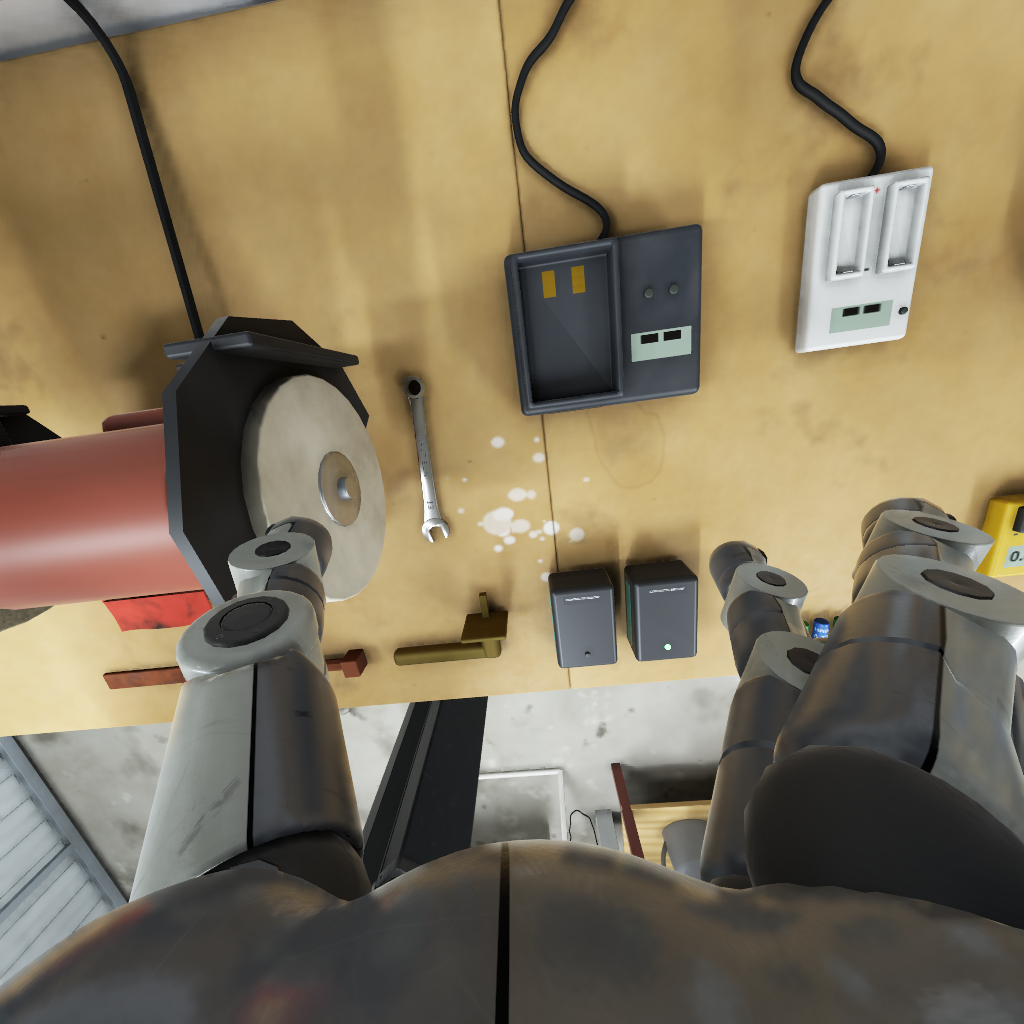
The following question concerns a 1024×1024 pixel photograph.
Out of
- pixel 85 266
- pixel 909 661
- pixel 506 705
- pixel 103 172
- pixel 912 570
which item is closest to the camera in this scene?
pixel 909 661

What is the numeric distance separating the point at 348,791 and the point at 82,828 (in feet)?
10.731

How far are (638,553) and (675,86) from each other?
40.0 centimetres

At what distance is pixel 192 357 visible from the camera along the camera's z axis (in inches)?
6.54

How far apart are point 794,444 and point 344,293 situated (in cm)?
45.9

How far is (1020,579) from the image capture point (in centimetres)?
41.0

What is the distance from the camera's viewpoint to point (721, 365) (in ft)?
1.159

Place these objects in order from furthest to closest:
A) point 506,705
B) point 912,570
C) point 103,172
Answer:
1. point 506,705
2. point 103,172
3. point 912,570

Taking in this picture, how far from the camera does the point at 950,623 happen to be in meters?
0.061

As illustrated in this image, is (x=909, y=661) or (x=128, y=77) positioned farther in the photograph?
(x=128, y=77)

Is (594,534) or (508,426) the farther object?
(594,534)

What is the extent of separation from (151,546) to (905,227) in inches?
23.03

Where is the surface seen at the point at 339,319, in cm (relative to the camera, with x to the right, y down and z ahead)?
(-16.3, -18.1, 35.1)

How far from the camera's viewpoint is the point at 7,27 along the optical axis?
28.3 centimetres

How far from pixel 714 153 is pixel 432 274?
0.253m

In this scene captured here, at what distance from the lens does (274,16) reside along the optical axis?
28.7cm

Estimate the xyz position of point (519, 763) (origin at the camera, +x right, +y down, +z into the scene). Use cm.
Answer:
(3.4, 114.4, 169.3)

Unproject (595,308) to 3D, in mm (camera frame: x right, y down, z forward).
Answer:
(69, -169, 310)

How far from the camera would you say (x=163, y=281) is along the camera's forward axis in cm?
34.6

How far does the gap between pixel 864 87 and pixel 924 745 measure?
491 mm

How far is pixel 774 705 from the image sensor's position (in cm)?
8.2

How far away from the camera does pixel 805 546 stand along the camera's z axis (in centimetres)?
40.6

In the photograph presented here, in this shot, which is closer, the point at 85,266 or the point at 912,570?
the point at 912,570
